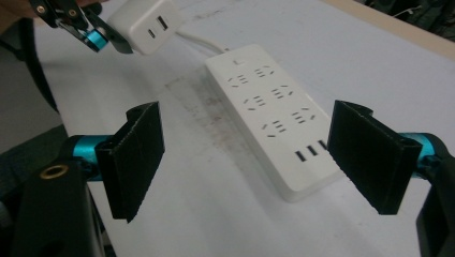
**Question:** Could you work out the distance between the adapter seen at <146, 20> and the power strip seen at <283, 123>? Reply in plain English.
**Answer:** Measured in 3D, the distance from the adapter seen at <146, 20> to the power strip seen at <283, 123> is 16 centimeters.

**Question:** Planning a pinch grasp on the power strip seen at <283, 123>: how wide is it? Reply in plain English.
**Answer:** To fit around the power strip seen at <283, 123>, the fingers should spread 9 centimeters.

